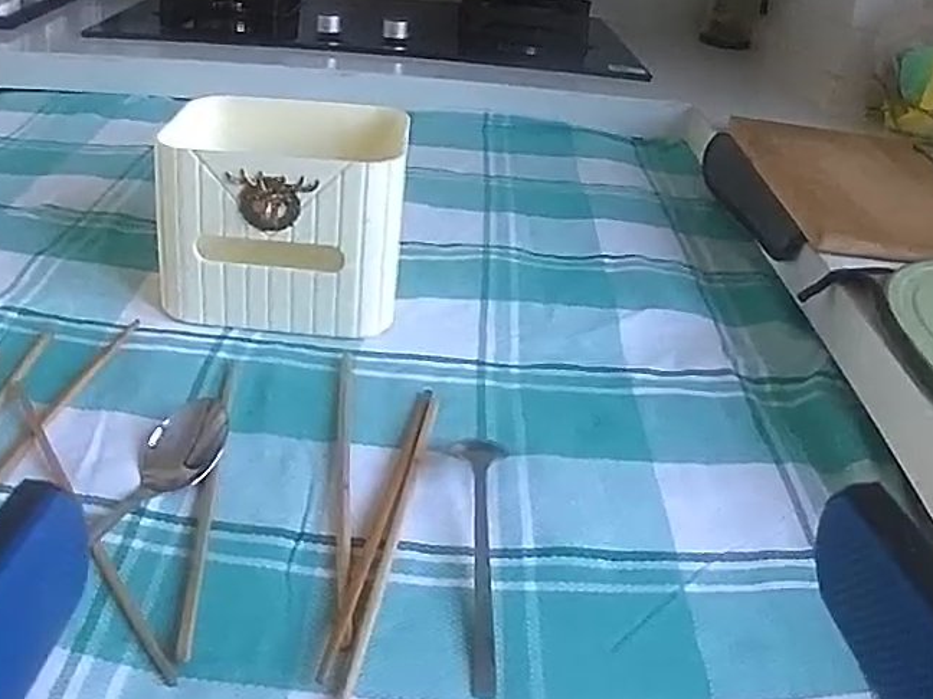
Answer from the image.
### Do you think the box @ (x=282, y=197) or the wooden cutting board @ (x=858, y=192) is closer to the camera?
box

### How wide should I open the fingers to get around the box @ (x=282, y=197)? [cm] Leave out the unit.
15.7

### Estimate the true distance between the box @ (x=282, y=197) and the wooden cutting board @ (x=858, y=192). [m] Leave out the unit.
0.490

